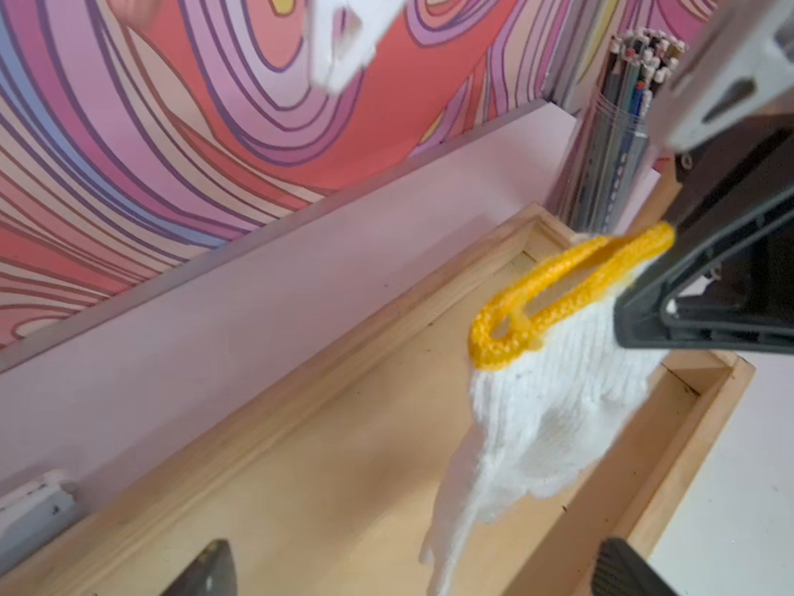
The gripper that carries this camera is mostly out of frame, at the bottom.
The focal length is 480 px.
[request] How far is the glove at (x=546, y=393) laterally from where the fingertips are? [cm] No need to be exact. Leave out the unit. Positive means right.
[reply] 4
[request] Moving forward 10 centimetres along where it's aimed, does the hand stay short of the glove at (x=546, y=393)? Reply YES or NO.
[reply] NO
